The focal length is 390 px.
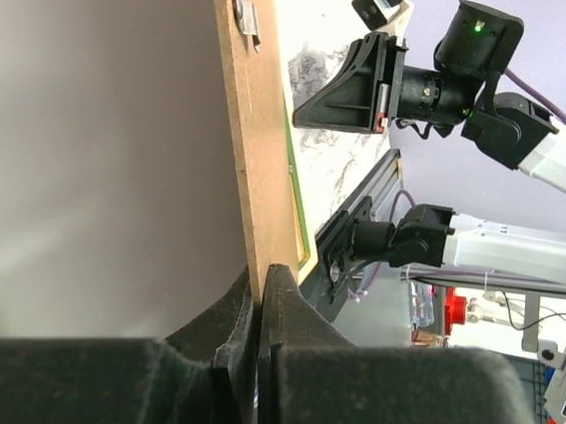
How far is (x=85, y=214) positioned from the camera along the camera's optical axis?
0.765 ft

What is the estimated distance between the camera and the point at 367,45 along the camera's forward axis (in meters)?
0.394

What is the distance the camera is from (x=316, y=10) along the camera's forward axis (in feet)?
1.616

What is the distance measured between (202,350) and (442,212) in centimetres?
52.8

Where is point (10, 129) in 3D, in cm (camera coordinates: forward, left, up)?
(19.7, 13.8, 4.2)

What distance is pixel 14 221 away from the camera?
0.200 meters

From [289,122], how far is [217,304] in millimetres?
343

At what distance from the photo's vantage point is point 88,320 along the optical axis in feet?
0.778

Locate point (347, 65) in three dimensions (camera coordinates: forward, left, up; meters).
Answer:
(0.433, -0.071, 0.161)

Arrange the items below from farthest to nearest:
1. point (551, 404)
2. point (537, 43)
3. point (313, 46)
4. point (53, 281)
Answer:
point (551, 404) → point (537, 43) → point (313, 46) → point (53, 281)

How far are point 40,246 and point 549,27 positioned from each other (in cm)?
76.7

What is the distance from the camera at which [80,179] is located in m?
0.230

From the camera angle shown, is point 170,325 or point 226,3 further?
point 170,325

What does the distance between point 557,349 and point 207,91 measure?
36.19 inches

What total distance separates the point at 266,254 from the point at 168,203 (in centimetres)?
18.4

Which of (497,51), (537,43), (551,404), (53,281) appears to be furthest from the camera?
(551,404)

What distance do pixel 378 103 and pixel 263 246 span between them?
0.324 meters

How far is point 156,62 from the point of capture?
27.7cm

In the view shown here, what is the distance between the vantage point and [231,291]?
110 millimetres

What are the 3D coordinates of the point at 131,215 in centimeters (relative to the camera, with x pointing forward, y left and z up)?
(26.2, 10.2, -0.3)

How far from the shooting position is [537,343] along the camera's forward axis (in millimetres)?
853

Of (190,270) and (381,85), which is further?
(381,85)

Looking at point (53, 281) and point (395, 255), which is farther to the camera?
point (395, 255)
